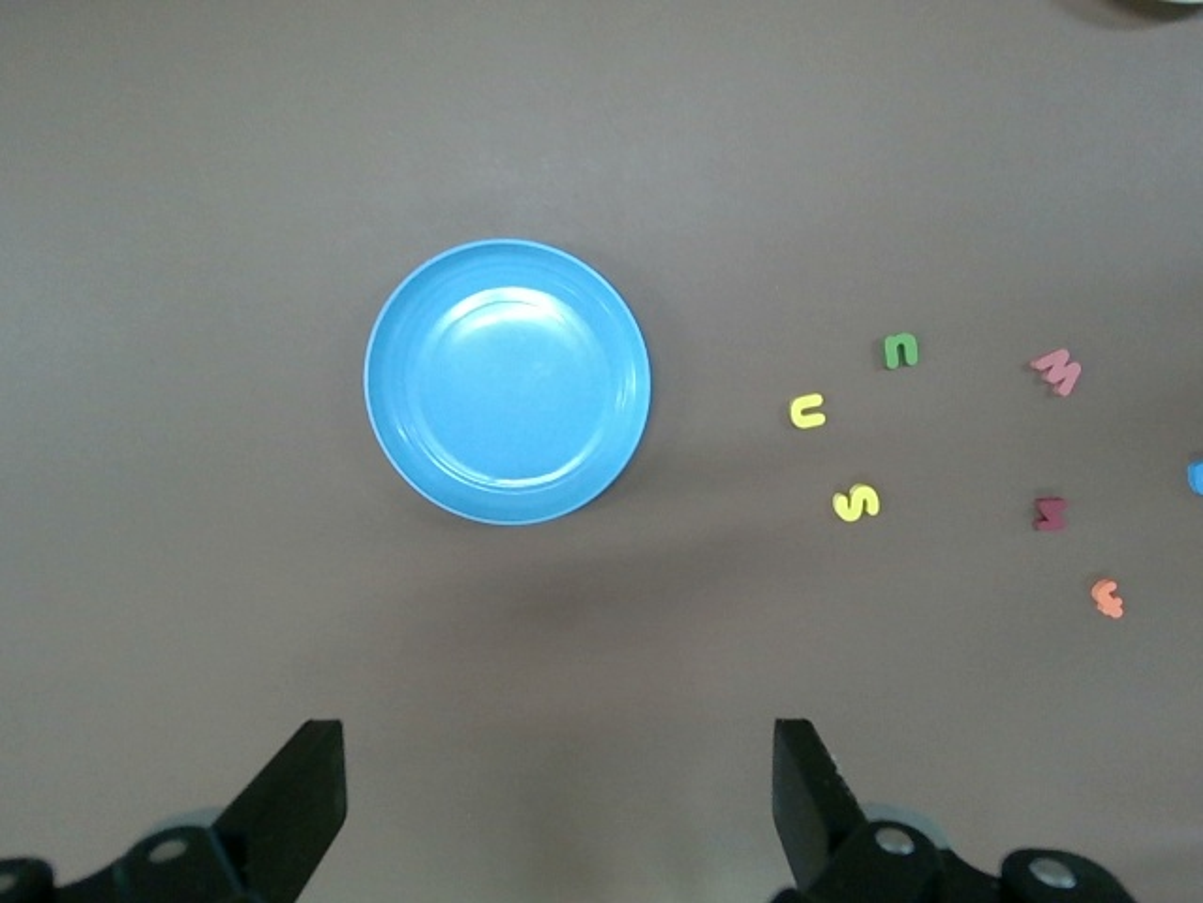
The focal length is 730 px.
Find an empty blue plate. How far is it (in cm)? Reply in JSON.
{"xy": [510, 382], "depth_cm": 52.1}
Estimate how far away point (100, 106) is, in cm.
48.6
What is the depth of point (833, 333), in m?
0.527
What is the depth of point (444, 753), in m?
0.579
